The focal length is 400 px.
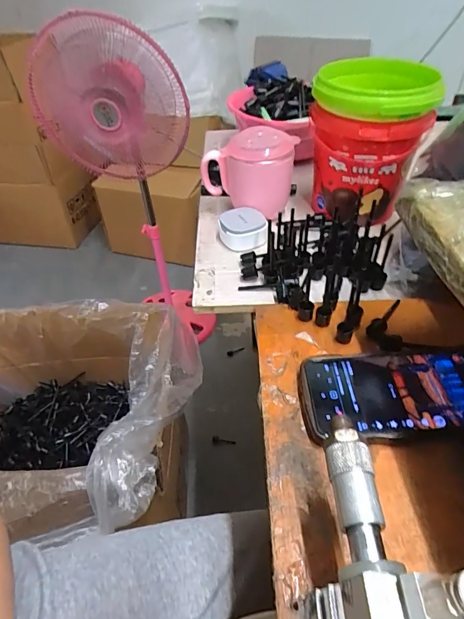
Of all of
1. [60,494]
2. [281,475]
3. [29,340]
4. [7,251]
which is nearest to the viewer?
[281,475]

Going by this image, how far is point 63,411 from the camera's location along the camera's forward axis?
88.2 centimetres

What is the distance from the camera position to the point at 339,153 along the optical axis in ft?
1.487

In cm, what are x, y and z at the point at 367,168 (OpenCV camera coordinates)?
(15.1, -15.6, 45.2)

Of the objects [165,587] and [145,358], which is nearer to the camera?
[165,587]

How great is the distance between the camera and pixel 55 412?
2.885ft

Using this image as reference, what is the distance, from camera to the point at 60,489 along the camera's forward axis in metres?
0.540

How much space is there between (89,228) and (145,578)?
1814 millimetres

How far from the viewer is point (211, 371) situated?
1.256 meters

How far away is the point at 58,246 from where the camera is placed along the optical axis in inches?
72.80

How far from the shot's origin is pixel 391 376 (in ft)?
1.050

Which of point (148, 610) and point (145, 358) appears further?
point (145, 358)

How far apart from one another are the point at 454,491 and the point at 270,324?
0.198m

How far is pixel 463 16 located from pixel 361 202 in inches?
47.60

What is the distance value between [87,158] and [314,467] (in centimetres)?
97.4

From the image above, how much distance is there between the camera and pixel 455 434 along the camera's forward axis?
0.914 ft

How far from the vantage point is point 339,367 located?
32.5cm

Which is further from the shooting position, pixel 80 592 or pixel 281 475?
pixel 80 592

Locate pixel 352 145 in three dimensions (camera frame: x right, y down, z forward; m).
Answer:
(0.130, -0.176, 0.439)

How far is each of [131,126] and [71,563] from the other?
32.30 inches

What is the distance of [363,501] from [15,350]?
0.873 meters

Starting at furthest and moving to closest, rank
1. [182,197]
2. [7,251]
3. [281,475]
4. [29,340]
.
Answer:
[7,251], [182,197], [29,340], [281,475]

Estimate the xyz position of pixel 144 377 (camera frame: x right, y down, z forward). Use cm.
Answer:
(-17.6, 13.9, 80.4)
